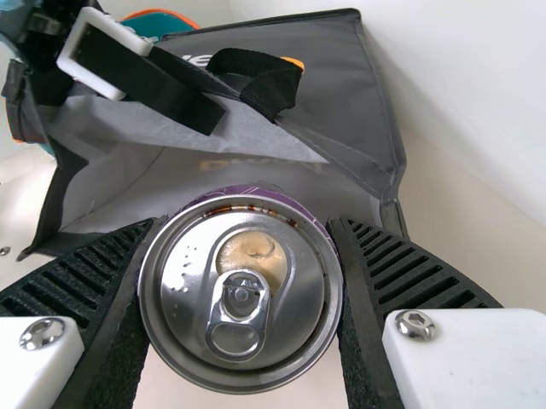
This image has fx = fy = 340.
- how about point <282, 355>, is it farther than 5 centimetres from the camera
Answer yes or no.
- yes
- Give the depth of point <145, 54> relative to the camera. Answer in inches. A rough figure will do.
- 8 inches
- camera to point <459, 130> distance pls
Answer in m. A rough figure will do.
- 0.41 metres
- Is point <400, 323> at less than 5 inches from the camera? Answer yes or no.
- yes
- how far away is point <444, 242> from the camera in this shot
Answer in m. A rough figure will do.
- 0.38 metres
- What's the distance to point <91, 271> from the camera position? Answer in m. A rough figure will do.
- 0.09 metres
